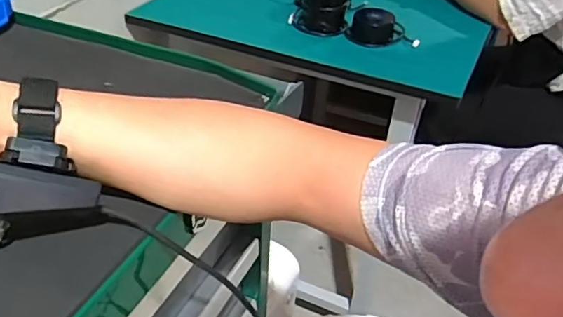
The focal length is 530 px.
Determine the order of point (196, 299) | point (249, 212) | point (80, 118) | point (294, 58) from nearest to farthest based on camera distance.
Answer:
point (80, 118) < point (249, 212) < point (196, 299) < point (294, 58)

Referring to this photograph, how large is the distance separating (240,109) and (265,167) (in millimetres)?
51

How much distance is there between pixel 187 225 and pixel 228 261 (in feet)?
0.498

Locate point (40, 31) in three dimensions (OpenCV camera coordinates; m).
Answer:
(-0.275, -0.144, 0.597)

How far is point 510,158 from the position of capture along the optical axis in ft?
1.020

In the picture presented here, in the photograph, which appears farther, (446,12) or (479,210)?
(446,12)

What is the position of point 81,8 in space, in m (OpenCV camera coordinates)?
(-0.336, -0.252, 0.887)

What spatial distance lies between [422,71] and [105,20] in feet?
1.799

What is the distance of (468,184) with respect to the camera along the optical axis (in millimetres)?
311

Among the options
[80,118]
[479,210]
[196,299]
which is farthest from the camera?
[196,299]

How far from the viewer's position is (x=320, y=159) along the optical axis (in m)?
0.365

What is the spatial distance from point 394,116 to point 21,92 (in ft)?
2.215

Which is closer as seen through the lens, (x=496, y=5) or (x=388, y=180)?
(x=388, y=180)

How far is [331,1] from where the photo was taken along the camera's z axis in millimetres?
909

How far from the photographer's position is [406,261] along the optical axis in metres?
0.335

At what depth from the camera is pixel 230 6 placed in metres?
1.030

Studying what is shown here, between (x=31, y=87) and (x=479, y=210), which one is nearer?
(x=479, y=210)

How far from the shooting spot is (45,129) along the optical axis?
32.5cm

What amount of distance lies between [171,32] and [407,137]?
0.450 metres

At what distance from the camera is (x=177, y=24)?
94.6 centimetres

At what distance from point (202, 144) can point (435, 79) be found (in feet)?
1.836

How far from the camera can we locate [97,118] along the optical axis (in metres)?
0.338

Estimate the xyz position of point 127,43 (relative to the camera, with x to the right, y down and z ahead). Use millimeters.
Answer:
(-164, -122, 564)
